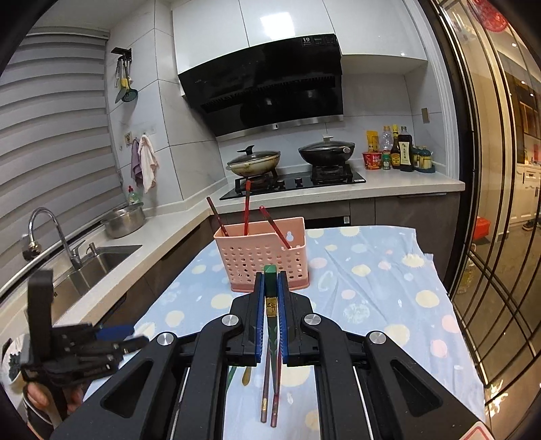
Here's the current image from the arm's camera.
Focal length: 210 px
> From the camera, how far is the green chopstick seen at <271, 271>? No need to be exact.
About 5 inches.
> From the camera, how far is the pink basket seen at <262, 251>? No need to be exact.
About 16 inches.
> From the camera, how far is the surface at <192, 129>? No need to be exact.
About 44 inches.
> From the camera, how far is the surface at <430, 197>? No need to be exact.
About 30 inches.
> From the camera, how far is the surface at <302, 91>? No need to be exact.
About 41 inches.
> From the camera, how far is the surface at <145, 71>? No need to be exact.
About 29 inches.
